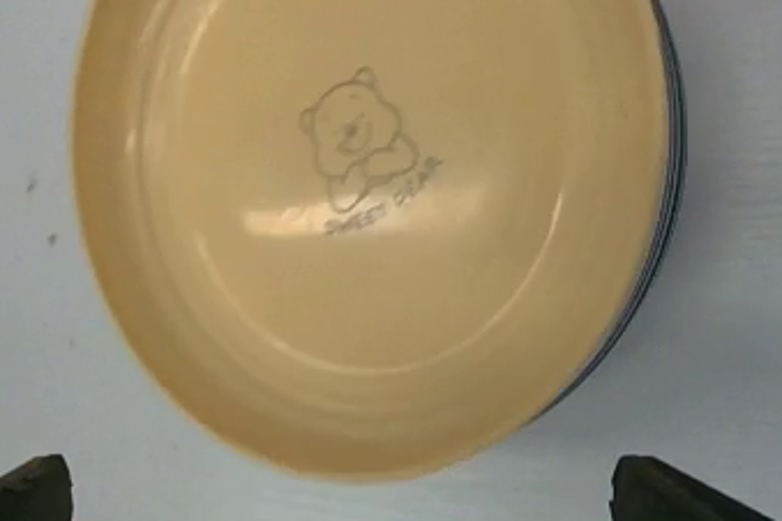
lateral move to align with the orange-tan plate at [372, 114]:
right: 1 cm
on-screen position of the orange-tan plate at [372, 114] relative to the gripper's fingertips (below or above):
above
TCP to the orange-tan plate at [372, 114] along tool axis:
14 cm
